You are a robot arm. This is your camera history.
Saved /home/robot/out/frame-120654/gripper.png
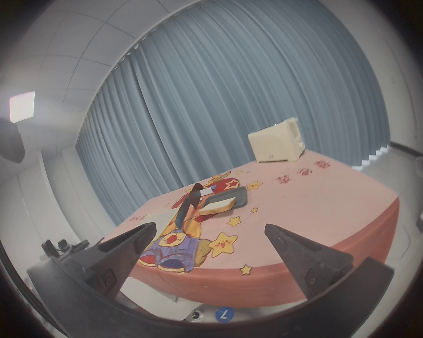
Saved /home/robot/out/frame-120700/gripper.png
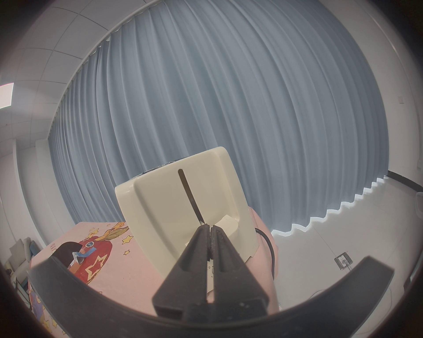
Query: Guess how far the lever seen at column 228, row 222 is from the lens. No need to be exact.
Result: 114 millimeters.
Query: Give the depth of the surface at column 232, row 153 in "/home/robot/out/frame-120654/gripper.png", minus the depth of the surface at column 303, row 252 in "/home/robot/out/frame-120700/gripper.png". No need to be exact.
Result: 528 millimeters.
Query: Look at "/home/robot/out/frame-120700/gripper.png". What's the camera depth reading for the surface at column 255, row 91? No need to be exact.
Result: 628 millimeters.
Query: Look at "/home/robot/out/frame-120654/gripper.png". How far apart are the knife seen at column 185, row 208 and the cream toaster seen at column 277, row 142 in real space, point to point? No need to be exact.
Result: 428 millimeters.
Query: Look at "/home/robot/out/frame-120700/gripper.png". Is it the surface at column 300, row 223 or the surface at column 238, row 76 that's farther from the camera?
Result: The surface at column 300, row 223.
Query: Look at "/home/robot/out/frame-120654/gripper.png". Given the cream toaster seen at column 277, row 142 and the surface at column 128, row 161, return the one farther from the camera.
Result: The surface at column 128, row 161.
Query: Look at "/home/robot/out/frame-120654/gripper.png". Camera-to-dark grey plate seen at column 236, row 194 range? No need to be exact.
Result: 371 millimeters.
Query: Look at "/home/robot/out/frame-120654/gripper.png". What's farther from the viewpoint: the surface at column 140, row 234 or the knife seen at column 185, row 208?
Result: The knife seen at column 185, row 208.
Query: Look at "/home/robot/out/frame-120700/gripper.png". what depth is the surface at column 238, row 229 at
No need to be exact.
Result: 114 millimeters.
